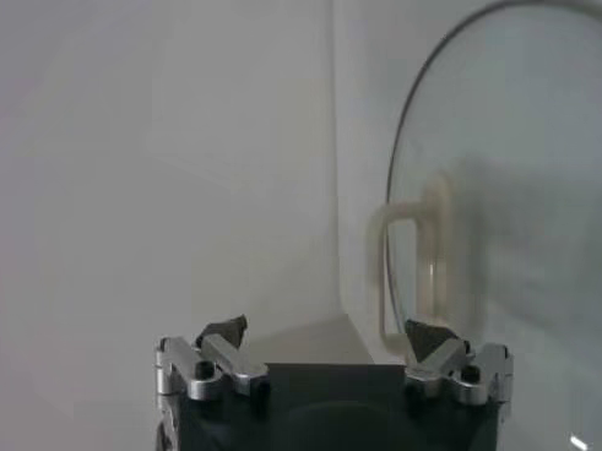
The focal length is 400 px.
The picture puts the looped handle near (413, 270) at a depth of 31 cm.
In this photo, of the spot at pixel (150, 352) and the lid near (556, 207), the one closer to the camera is the lid near (556, 207).
Along the camera's viewing axis, the spot at pixel (586, 430) is 17 cm out.
